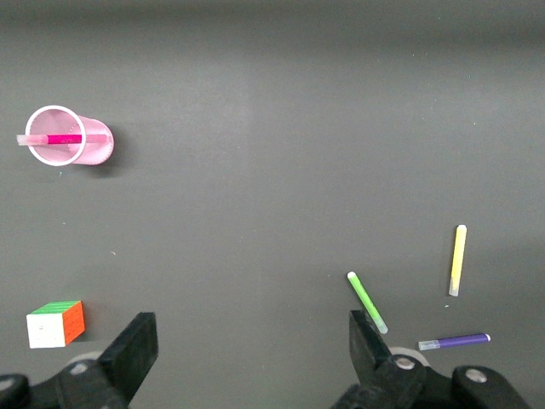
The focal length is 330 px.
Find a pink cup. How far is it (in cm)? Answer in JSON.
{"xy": [49, 119], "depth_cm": 51.8}
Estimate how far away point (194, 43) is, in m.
0.574
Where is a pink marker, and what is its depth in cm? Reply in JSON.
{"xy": [55, 138], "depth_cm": 51.1}
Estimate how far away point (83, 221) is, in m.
0.606
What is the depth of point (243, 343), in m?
0.625
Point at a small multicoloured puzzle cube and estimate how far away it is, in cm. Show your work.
Location: (55, 324)
Edges: (53, 303), (58, 346)
Size in pixels = √((58 − 53)² + (346 − 303)²) = 43 px
Physical size ≈ 7.9 cm
Distance = focal length × physical size ÷ size in pixels = 330 × 7.9 ÷ 43 = 60.6 cm
